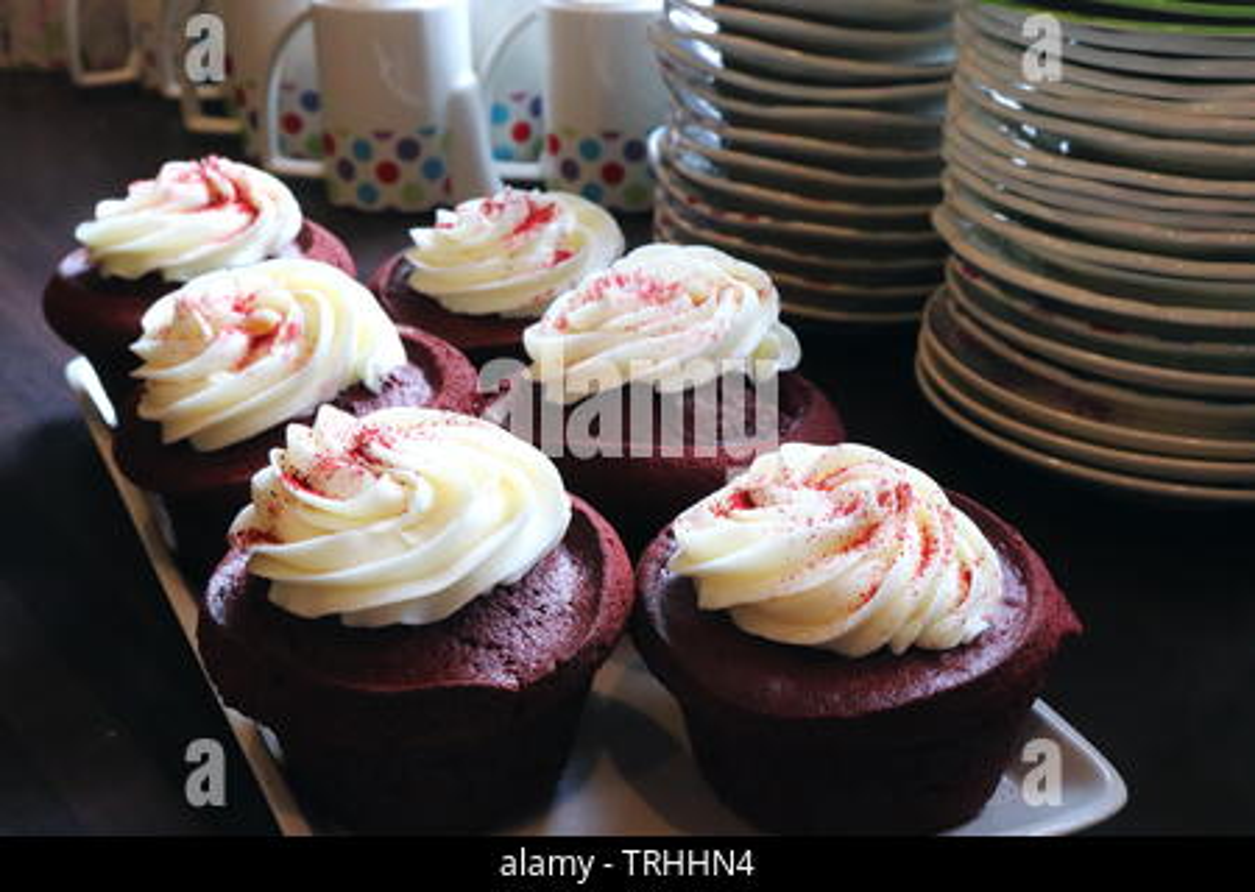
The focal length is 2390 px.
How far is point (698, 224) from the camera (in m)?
0.59
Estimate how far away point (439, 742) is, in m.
0.41
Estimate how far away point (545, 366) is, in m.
0.50
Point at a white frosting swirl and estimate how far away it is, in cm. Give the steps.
Position in the image: (400, 517)
Edges: (232, 533), (567, 497)
Apparent size = sqrt((567 - 232)^2 + (533 - 497)^2) = 337 px
Physical size ≈ 6.0 cm
Distance from the camera = focal length * physical size / apparent size = 2390 * 6.0 / 337 = 42.6 cm
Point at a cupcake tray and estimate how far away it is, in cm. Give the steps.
Position in the image: (617, 734)
Edges: (174, 609), (1103, 818)
Apparent size = sqrt((1103 - 174)^2 + (818 - 609)^2) = 952 px
Physical size ≈ 17.2 cm
Distance from the camera = focal length * physical size / apparent size = 2390 * 17.2 / 952 = 43.2 cm
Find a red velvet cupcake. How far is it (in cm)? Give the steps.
Position in the image: (846, 639)
Edges: (645, 561), (1024, 712)
Apparent size = sqrt((1024 - 645)^2 + (712 - 561)^2) = 408 px
Physical size ≈ 7.1 cm
Distance from the camera = focal length * physical size / apparent size = 2390 * 7.1 / 408 = 41.6 cm
